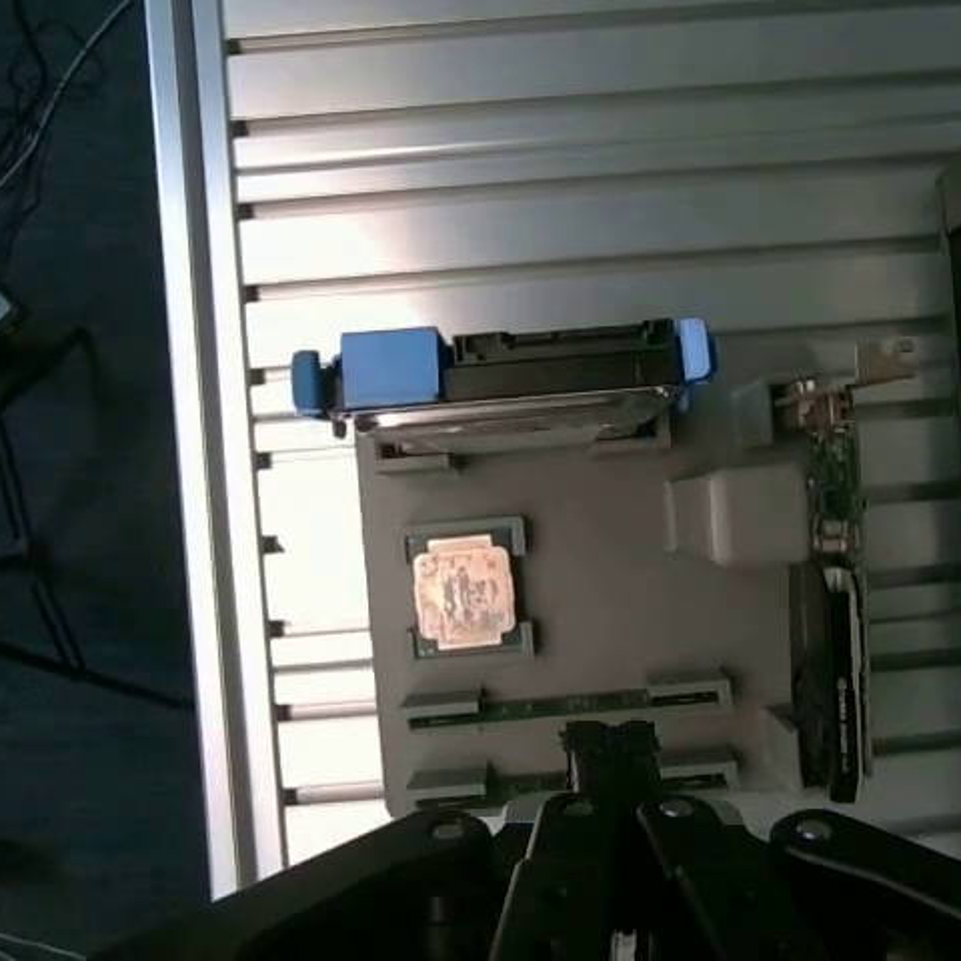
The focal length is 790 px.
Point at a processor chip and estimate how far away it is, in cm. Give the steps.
Position in the image: (461, 575)
Edge pixels: (459, 536), (468, 648)
Size in the image = √((468 - 459)² + (648 - 536)²) = 112 px
Physical size ≈ 5.0 cm
Distance from the camera = focal length × physical size / size in the image = 790 × 5.0 / 112 = 35.3 cm
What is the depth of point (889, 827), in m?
0.371
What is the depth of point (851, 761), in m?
0.295
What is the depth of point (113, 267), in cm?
120.0
